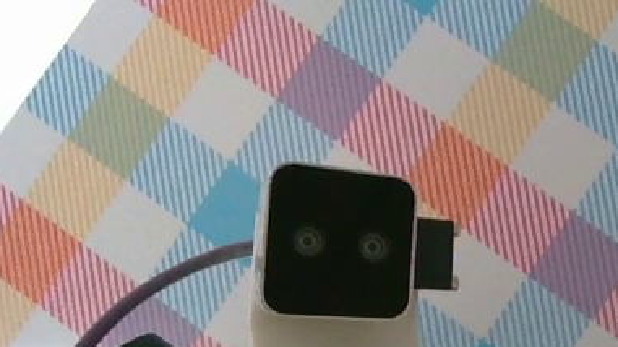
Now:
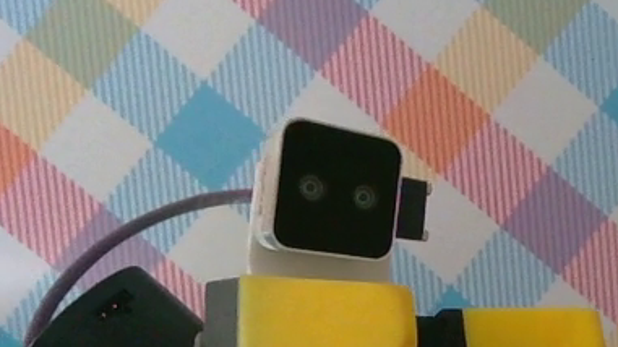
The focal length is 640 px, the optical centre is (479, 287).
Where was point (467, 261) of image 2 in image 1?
[498, 314]
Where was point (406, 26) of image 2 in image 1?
[419, 89]
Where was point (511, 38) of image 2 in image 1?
[523, 88]
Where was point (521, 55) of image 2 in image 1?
[534, 105]
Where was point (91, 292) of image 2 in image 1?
moved
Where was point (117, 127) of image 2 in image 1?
[153, 212]
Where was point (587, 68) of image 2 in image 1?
[602, 110]
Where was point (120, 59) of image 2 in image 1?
[153, 148]
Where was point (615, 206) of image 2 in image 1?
out of view
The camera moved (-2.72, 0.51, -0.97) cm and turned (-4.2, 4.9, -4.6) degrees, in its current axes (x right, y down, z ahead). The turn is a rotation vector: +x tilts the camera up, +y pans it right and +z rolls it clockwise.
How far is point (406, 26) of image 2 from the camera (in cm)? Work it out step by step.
Match in image 1: (419, 89)
Lens distortion: small
Corrected for the turn = (419, 89) rotated by (4.2, -4.9, 4.6) degrees = (380, 27)
Shift in x = 380 - 406 = -26 px
Pixels from centre = 380 - 479 = -99 px
Depth = (focal length * move right - pixels from centre * move ahead) / shift = (640 * (-2.72) - (-99) * (-0.97)) / (-26) = (-1740.8 - 96.03) / (-26) = -1836.83 / (-26) = 70.6 cm
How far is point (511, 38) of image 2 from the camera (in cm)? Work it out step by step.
Match in image 1: (523, 88)
Lens distortion: small
Corrected for the turn = (523, 88) rotated by (4.2, -4.9, 4.6) degrees = (487, 38)
Shift in x = 487 - 511 = -24 px
Pixels from centre = 487 - 479 = 8 px
Depth = (focal length * move right - pixels from centre * move ahead) / shift = (640 * (-2.72) - 8 * (-0.97)) / (-24) = (-1740.8 - (-7.76)) / (-24) = -1733.04 / (-24) = 72.2 cm
